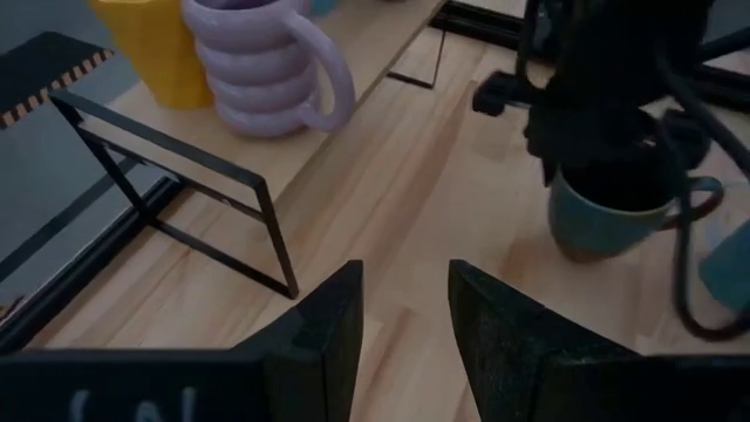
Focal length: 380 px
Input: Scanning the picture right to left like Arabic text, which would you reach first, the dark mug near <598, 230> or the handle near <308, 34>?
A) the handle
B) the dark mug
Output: B
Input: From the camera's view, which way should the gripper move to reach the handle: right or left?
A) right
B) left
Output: B
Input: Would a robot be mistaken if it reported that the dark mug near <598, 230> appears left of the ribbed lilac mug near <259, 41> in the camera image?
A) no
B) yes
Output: B
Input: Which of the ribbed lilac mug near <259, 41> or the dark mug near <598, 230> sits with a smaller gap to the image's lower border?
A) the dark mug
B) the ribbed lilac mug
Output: A
